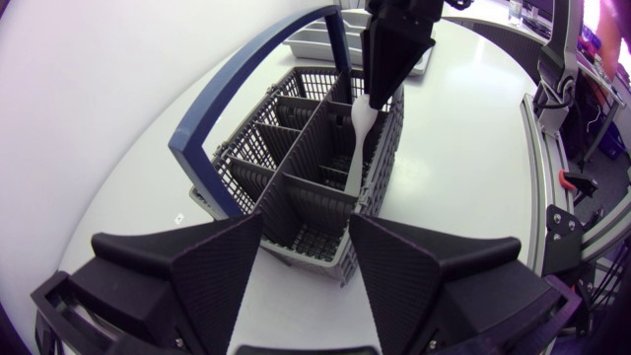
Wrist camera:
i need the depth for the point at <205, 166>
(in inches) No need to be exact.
Approximately 4 inches
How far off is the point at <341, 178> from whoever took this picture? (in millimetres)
Approximately 250 millimetres
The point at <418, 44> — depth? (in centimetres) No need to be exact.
Approximately 13 centimetres
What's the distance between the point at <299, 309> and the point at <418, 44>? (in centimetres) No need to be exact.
Approximately 28 centimetres
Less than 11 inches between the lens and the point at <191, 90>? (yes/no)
No
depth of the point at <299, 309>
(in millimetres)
Approximately 211 millimetres
